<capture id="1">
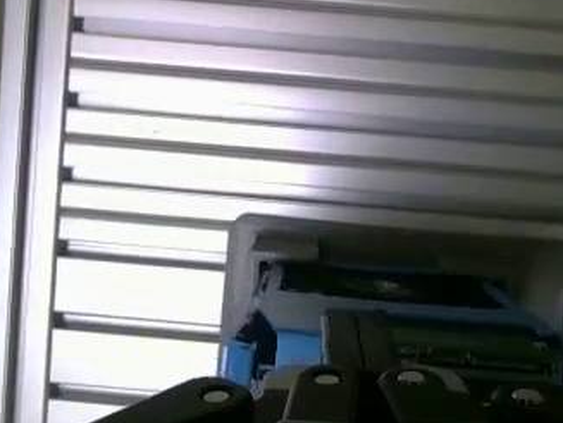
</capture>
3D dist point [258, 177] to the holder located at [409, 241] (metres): 0.086
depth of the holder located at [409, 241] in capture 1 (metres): 0.363
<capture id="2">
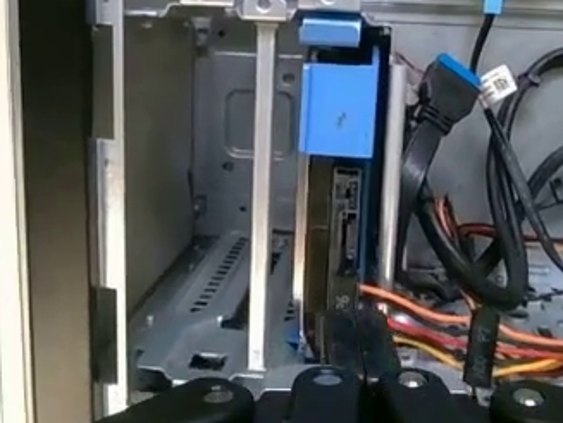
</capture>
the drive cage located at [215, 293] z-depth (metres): 0.287
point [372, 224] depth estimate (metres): 0.213
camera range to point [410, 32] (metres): 0.331
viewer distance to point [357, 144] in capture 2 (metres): 0.195
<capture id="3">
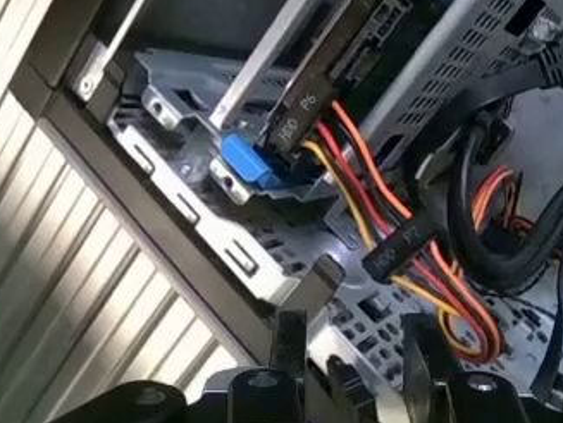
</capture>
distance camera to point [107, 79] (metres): 0.218
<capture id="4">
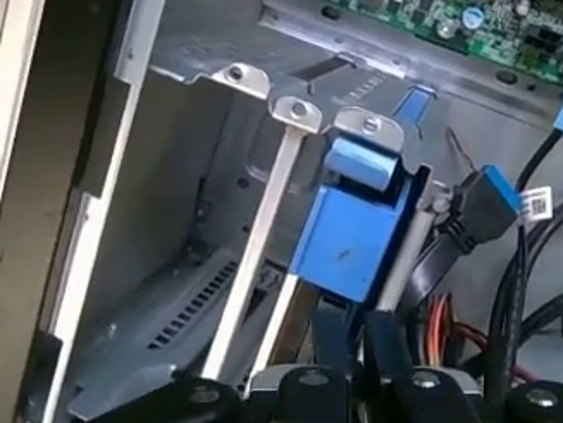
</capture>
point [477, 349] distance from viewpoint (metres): 0.332
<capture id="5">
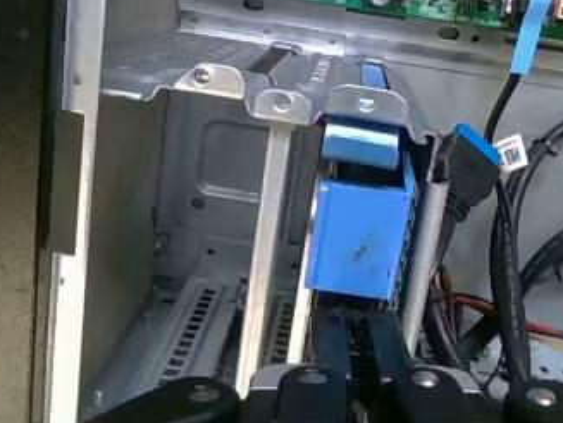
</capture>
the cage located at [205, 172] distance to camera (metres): 0.320
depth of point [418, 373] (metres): 0.123
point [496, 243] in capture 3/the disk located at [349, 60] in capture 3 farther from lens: point [496, 243] in capture 3
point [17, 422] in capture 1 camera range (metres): 0.389
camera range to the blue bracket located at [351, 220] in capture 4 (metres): 0.174
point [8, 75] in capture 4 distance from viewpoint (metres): 0.374
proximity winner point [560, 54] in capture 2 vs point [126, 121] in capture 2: point [126, 121] in capture 2
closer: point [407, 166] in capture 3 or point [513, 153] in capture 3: point [407, 166] in capture 3
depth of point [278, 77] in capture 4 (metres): 0.177
